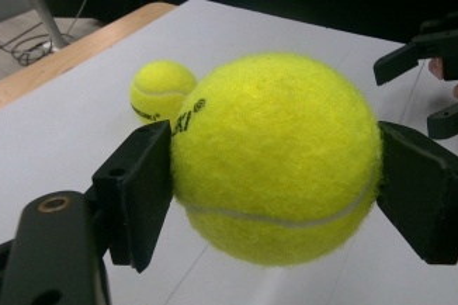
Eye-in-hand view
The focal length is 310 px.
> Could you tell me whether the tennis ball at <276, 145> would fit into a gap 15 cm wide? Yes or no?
yes
